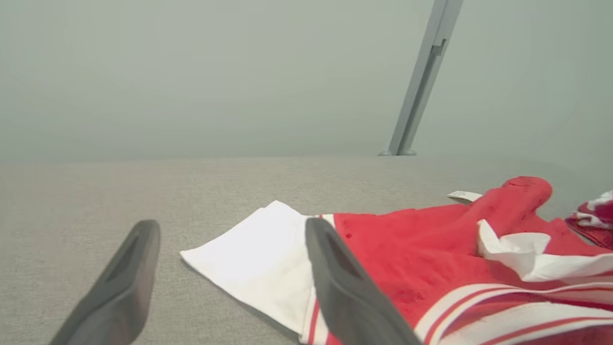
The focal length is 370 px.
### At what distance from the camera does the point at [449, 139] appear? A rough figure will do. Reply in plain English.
Looks like 105 centimetres.

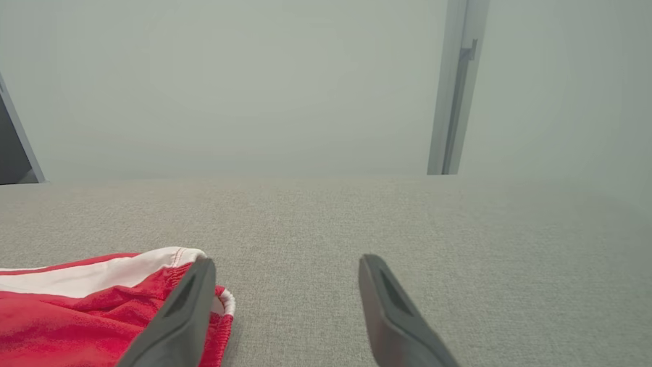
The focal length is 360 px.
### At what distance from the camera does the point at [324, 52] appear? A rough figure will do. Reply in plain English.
Looks like 74 centimetres.

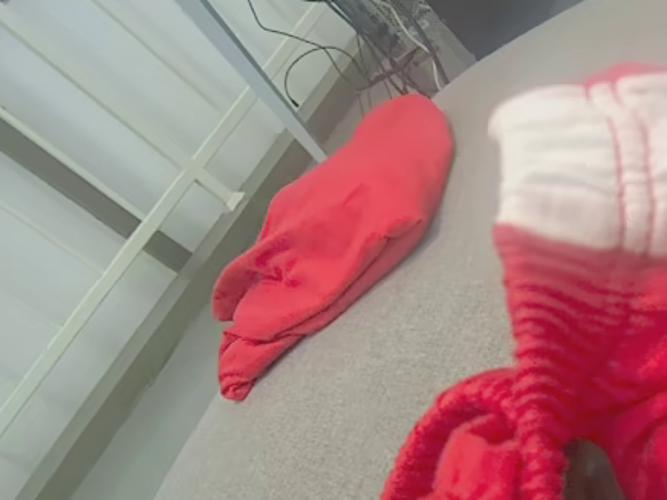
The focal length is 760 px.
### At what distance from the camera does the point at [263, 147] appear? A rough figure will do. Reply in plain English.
Looks like 236 centimetres.

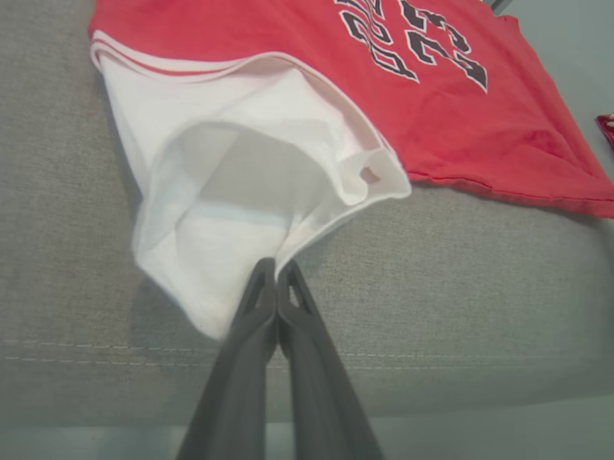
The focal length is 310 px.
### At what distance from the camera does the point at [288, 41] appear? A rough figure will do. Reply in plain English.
Looks like 19 centimetres.

